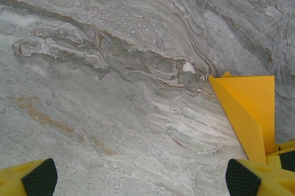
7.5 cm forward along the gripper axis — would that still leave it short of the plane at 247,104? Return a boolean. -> True
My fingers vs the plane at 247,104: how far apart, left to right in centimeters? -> Right: 14.7 cm.
